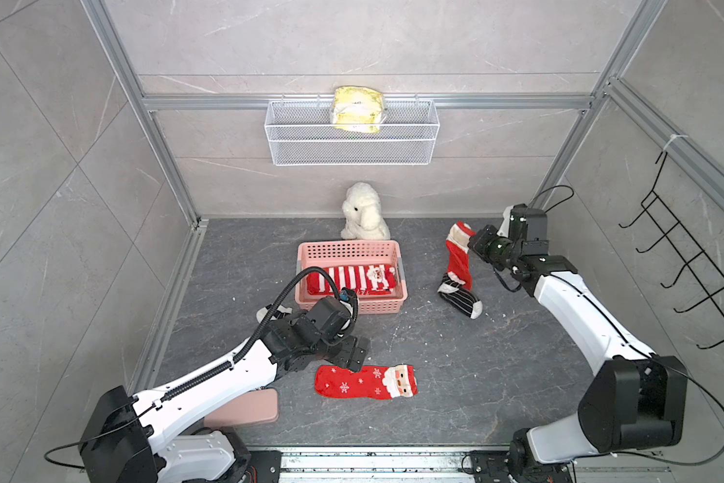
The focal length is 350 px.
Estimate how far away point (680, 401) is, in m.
0.435
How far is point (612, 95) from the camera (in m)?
0.866
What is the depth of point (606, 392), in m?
0.438
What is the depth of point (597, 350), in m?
0.474
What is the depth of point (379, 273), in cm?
102.5
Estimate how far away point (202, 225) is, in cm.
125.7
